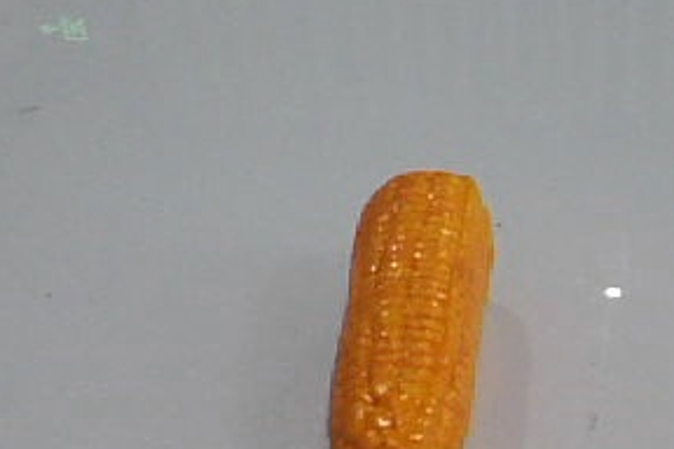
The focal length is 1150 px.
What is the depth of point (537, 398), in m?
0.347
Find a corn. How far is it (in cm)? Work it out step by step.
Location: (422, 253)
Edges: (343, 334), (476, 352)
Apparent size = sqrt((476 - 343)**2 + (352 - 334)**2) = 134 px
Actual size ~ 3.7 cm
Depth = focal length * actual size / apparent size = 1150 * 3.7 / 134 = 31.8 cm
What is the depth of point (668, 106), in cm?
48.5
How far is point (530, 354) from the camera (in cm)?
36.3
